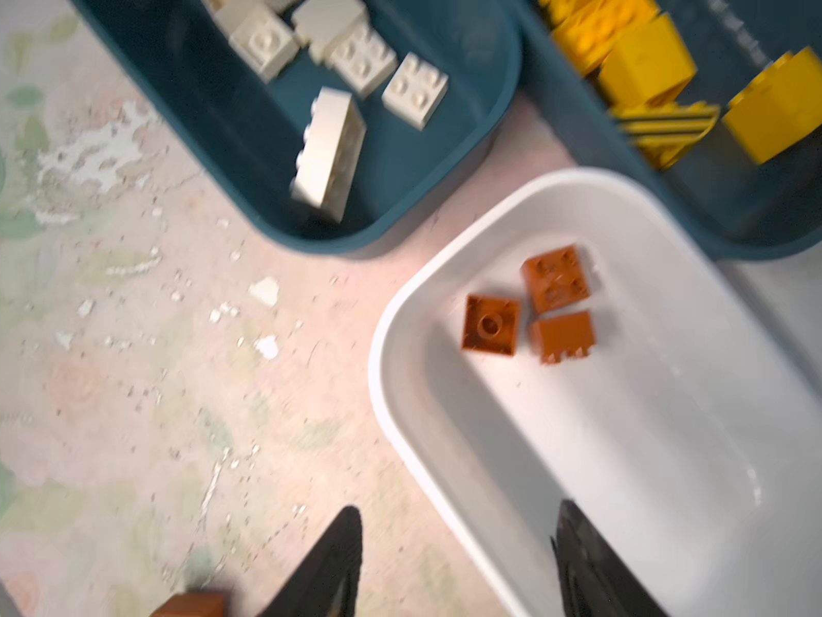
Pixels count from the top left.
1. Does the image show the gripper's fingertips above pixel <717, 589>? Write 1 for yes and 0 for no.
1
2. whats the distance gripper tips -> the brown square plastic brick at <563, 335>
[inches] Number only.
5.0
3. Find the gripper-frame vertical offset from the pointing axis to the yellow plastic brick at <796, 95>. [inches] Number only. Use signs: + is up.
4.2
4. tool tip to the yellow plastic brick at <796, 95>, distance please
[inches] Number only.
11.1
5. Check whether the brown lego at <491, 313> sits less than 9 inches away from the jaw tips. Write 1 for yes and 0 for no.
1
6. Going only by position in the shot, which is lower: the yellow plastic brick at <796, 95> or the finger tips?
the finger tips
